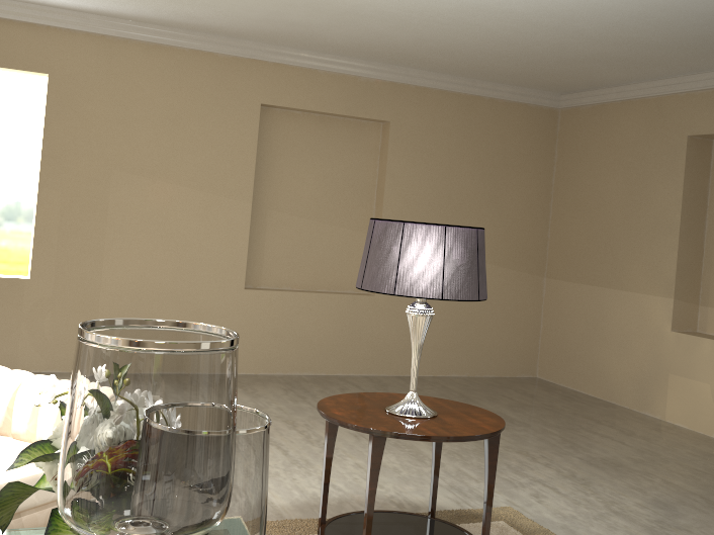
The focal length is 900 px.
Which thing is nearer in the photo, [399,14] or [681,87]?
[399,14]

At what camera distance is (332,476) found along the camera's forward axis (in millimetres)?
4153

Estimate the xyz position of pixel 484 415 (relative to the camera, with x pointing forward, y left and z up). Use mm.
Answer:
(3311, -468, -538)

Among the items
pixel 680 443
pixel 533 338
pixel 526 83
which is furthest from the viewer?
pixel 533 338

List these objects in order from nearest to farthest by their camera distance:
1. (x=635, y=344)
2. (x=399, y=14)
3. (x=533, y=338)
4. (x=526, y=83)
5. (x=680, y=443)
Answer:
1. (x=399, y=14)
2. (x=680, y=443)
3. (x=635, y=344)
4. (x=526, y=83)
5. (x=533, y=338)

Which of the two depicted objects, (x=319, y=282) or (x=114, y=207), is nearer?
(x=114, y=207)

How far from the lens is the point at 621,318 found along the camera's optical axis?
657cm

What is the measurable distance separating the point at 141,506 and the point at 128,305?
5.06 m

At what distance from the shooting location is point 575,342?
7.04 metres

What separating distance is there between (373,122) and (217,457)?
19.0 feet

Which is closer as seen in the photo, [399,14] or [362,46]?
[399,14]

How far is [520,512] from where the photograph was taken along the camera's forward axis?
3874 millimetres

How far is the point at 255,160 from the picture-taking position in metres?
6.39

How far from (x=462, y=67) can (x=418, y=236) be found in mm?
3814

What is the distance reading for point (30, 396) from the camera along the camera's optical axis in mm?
3040

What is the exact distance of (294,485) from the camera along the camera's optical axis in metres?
3.97

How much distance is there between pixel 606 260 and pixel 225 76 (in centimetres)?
314

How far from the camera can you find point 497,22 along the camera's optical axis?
16.5 feet

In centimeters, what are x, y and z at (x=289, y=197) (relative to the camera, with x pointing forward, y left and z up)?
(666, 50, 52)

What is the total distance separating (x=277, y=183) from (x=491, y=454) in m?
3.85

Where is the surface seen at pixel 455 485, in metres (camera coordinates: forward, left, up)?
(4.18, -0.45, -1.00)

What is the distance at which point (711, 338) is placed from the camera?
584 centimetres

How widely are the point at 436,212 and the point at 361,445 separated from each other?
2.68 m
